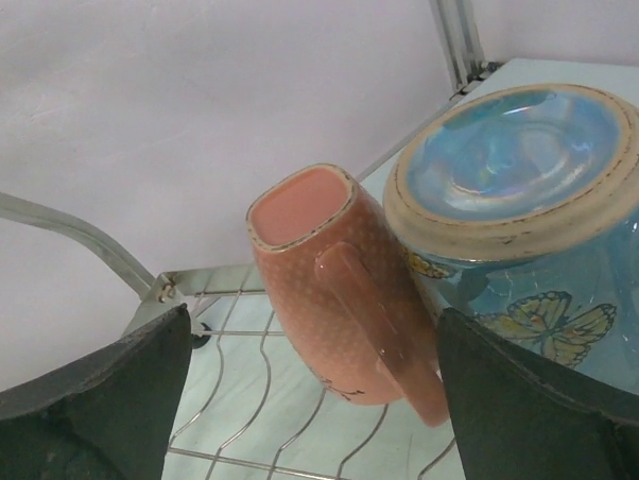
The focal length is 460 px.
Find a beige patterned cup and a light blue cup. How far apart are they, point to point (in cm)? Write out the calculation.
Beige patterned cup: pixel (352, 315), depth: about 17.7 cm
Light blue cup: pixel (543, 238), depth: about 12.1 cm
Difference across the image: about 5.4 cm
Depth difference = 17.7 - 12.1 = 5.6 cm
Total distance = sqrt(difference across the image^2 + depth difference^2) = sqrt(5.4^2 + 5.6^2) = 7.8 cm
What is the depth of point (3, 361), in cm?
42.9
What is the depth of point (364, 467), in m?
0.22
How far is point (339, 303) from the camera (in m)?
0.19
